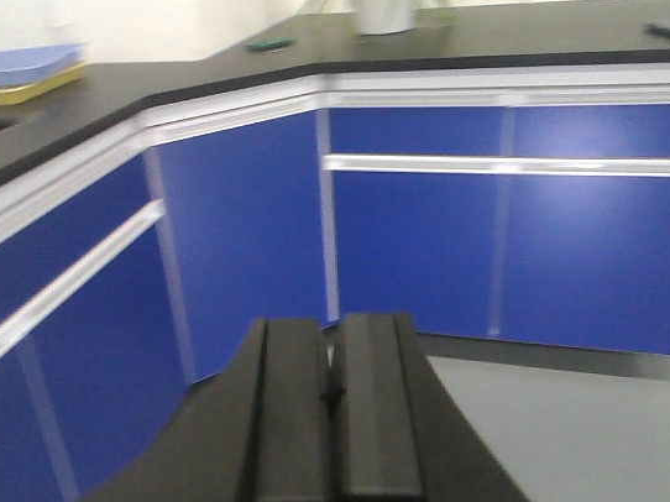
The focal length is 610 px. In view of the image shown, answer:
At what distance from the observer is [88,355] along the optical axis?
1014 mm

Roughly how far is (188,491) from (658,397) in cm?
154.5

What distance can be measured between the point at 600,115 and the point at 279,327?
3.990 feet

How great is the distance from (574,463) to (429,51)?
877mm

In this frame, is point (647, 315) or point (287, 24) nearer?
point (647, 315)

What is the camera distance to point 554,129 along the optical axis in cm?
121.1

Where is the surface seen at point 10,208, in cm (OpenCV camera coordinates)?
(-43.9, -5.8, 82.3)

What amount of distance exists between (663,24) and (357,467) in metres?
1.392

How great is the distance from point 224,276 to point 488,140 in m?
0.634

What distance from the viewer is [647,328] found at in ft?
4.494

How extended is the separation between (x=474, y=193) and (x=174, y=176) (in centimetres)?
62.7

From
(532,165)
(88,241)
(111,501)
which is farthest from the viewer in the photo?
(532,165)

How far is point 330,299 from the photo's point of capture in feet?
5.071

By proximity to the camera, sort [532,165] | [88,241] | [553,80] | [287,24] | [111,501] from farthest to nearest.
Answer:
1. [287,24]
2. [532,165]
3. [553,80]
4. [88,241]
5. [111,501]

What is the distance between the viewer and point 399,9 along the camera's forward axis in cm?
141.8

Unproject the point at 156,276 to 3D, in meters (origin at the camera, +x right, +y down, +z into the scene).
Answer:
(-0.349, 0.049, 1.195)

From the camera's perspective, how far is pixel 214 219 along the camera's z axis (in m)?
1.270

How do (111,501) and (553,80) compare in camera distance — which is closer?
(111,501)

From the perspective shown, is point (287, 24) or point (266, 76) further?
point (287, 24)

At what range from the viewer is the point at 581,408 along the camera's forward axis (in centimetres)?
138.5

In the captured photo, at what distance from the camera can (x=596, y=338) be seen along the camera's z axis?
141.2 centimetres

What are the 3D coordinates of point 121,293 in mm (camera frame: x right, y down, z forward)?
(-378, 75, 1088)

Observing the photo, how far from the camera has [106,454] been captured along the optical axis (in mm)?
1096
